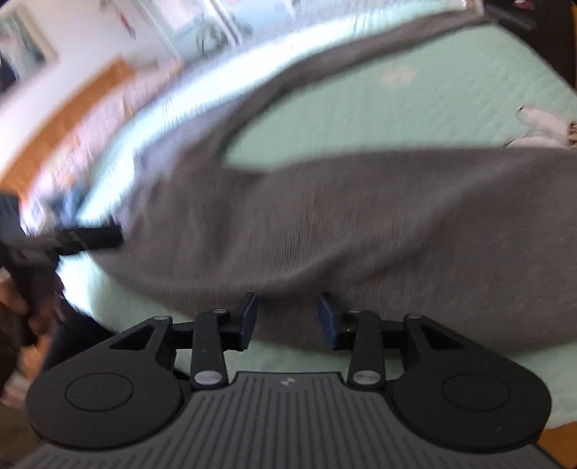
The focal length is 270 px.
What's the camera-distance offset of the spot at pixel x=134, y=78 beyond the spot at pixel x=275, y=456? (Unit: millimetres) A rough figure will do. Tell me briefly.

Roughly 1269 millimetres farther from the camera.

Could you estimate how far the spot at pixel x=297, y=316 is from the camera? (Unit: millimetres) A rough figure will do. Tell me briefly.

I'd estimate 149 millimetres.

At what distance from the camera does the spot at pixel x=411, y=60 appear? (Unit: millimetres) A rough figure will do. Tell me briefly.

It's 318 millimetres away.

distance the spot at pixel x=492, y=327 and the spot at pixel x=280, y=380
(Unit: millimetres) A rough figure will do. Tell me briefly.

It's about 130 millimetres.

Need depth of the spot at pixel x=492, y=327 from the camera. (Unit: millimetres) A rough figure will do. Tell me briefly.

116 millimetres, roughly.

